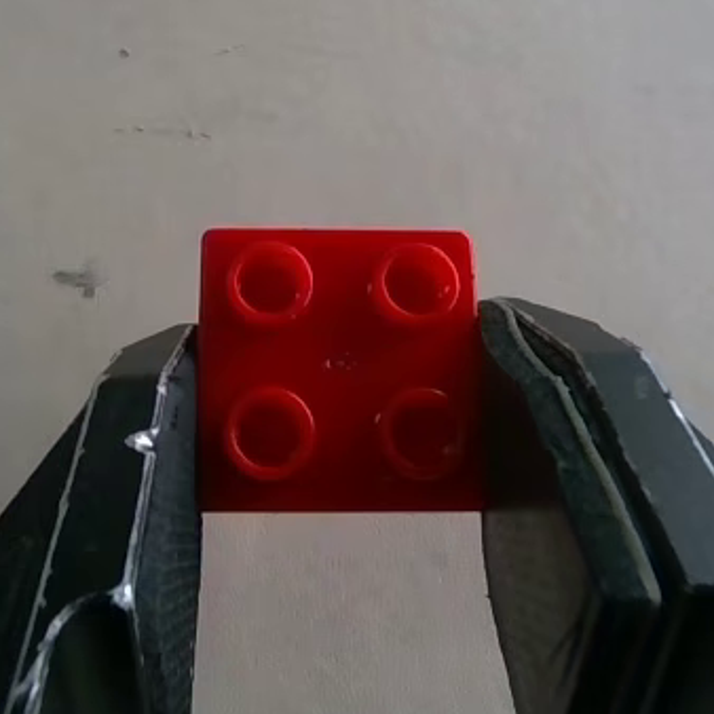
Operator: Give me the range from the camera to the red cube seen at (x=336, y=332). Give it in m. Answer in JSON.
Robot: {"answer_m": 0.09}
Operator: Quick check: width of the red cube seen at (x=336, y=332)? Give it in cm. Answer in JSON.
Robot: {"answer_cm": 3}
